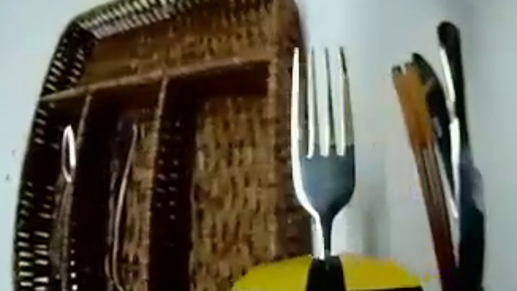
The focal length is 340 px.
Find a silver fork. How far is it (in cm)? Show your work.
Pixel: (321, 151)
Opposite edges: (293, 154), (353, 151)
Span in pixels = √((353 - 293)² + (154 - 151)²) = 60 px
Actual span ≈ 2.5 cm
Depth = focal length × actual span / span in pixels = 340 × 2.5 / 60 = 14.2 cm
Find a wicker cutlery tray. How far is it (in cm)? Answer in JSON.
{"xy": [166, 87], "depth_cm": 20.3}
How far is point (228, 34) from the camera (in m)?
0.246
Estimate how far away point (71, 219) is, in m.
0.177
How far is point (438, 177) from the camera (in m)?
0.181
